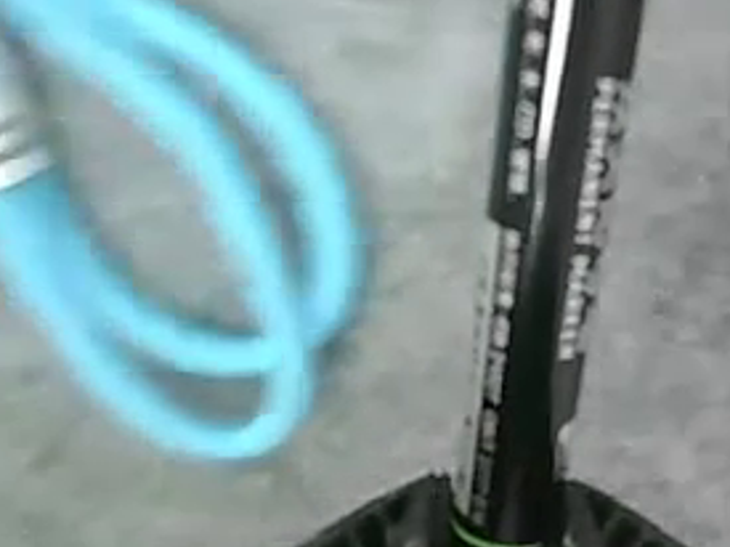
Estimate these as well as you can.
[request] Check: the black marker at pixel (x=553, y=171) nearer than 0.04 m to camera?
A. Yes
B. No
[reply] B. No
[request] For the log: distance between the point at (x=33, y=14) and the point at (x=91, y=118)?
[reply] 0.015 m.
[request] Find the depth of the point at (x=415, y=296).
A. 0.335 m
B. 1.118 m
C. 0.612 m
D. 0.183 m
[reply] D. 0.183 m
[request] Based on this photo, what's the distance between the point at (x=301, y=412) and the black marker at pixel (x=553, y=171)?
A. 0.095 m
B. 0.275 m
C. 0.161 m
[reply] A. 0.095 m
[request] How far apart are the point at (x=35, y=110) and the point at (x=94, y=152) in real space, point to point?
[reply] 0.009 m.
